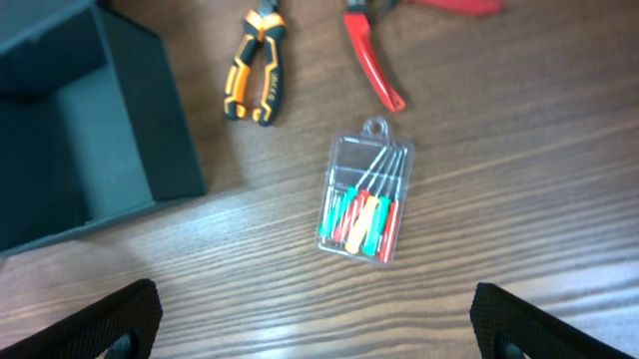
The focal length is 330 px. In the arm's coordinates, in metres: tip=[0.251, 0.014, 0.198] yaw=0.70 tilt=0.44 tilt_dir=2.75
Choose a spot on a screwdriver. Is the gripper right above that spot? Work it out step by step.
Screwdriver: pixel (362, 224)
Spot straight below the gripper: (364, 209)
Offset right in the picture ≈ -0.001 m
Offset up in the picture ≈ -0.014 m
Picture right, in the arm's axes = (cos(yaw), sin(yaw)) = (cos(0.70), sin(0.70)) = (0.765, 0.644)
Picture up, in the arm's axes = (-sin(yaw), cos(yaw)) = (-0.644, 0.765)
Move = offset right × picture right + offset up × picture up = -0.001 × (0.765, 0.644) + (-0.014) × (-0.644, 0.765) = (0.008, -0.011) m
New position = tip + move = (0.251, 0.014) + (0.008, -0.011) = (0.259, 0.003) m
Distance to move = √(0.008² + (-0.011)²) = 0.014 m
Lined up (within 0.02 m)? 0.014 < 0.02, so yes
